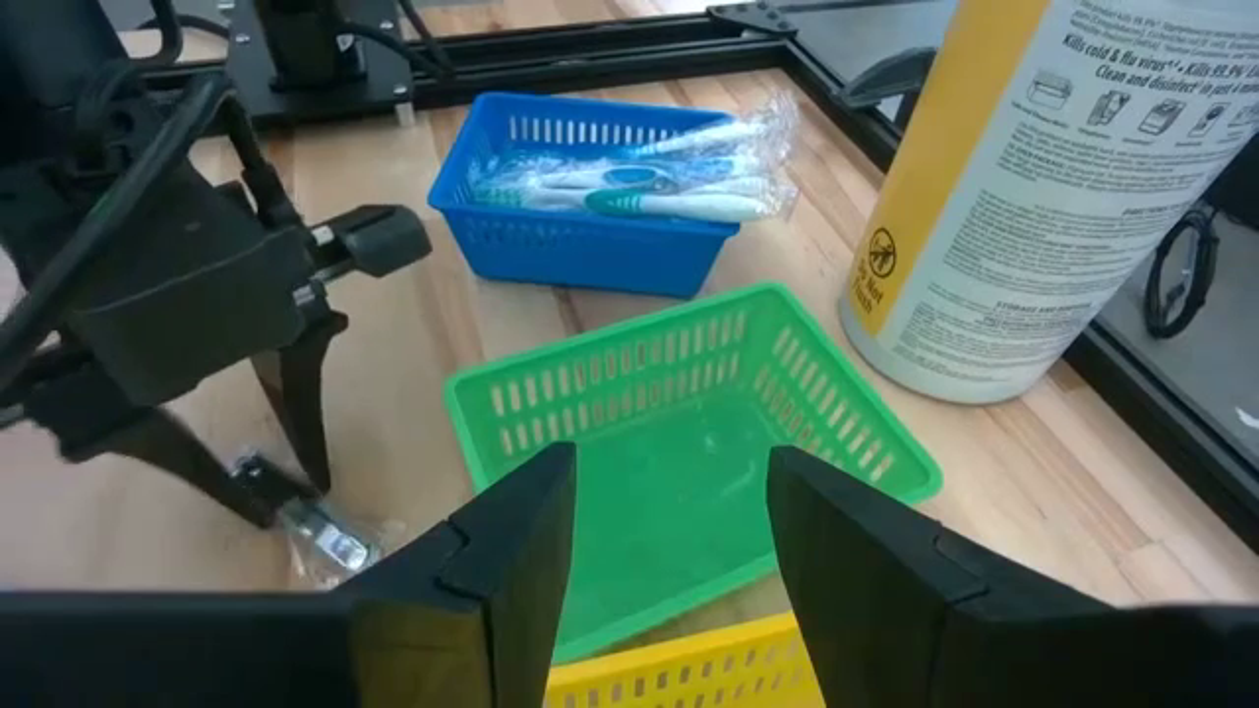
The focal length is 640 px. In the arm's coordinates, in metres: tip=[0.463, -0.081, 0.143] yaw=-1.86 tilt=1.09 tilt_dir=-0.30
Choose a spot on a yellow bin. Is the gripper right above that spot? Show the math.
Yellow bin: at (736, 667)
Spot straight below the gripper: (650, 644)
Offset right in the picture ≈ 0.027 m
Offset up in the picture ≈ -0.001 m
Picture right, in the arm's axes = (cos(yaw), sin(yaw)) = (cos(-1.86), sin(-1.86)) = (-0.285, -0.958)
Picture up, in the arm's axes = (-sin(yaw), cos(yaw)) = (0.958, -0.285)
Move = offset right × picture right + offset up × picture up = 0.027 × (-0.285, -0.958) + (-0.001) × (0.958, -0.285) = (-0.009, -0.026) m
New position = tip + move = (0.463, -0.081) + (-0.009, -0.026) = (0.454, -0.107) m
Length of the move = √((-0.009)² + (-0.026)²) = 0.028 m
Lined up (within 0.02 m)? 0.028 ≥ 0.02, so no
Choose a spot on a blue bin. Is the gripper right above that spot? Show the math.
Blue bin: at (640, 254)
Spot straight below the gripper: (650, 644)
Offset right in the picture ≈ 0.001 m
Offset up in the picture ≈ 0.194 m
Picture right, in the arm's axes = (cos(yaw), sin(yaw)) = (cos(-1.86), sin(-1.86)) = (-0.285, -0.958)
Picture up, in the arm's axes = (-sin(yaw), cos(yaw)) = (0.958, -0.285)
Move = offset right × picture right + offset up × picture up = 0.001 × (-0.285, -0.958) + 0.194 × (0.958, -0.285) = (0.186, -0.056) m
New position = tip + move = (0.463, -0.081) + (0.186, -0.056) = (0.649, -0.137) m
Length of the move = √(0.186² + (-0.056)²) = 0.194 m
Lined up (within 0.02 m)? 0.194 ≥ 0.02, so no
